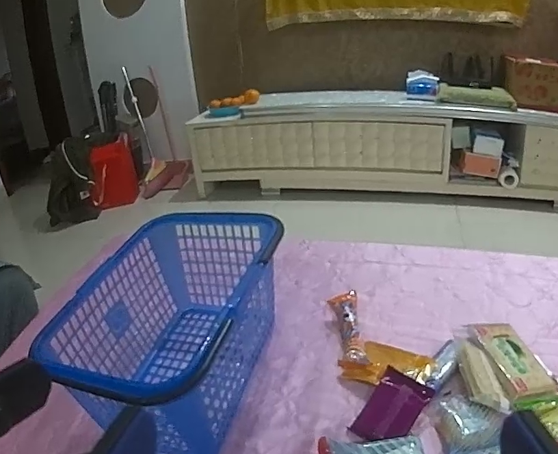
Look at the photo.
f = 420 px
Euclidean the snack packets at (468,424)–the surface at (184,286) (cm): 37.0
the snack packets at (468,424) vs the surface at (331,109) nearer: snack packets at (468,424)
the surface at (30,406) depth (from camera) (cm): 10.8
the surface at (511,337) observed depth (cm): 38.7
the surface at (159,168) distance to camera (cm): 220.7
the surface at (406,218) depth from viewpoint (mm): 1560
